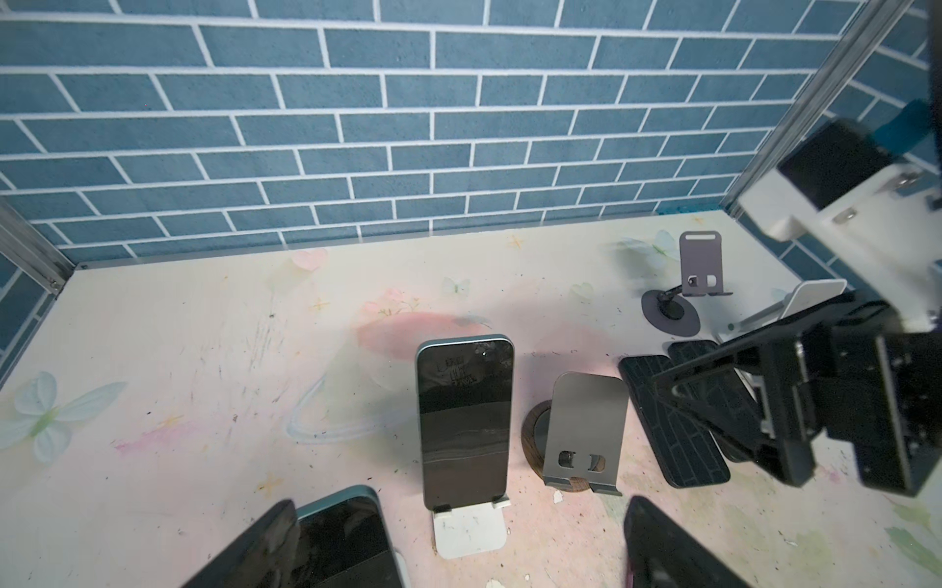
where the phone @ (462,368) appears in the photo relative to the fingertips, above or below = above
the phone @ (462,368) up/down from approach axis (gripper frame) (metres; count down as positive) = 0.048
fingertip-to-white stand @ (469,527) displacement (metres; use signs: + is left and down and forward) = -0.008, 0.210, 0.124
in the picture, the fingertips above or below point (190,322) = below
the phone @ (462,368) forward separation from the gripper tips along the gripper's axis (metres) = 0.128
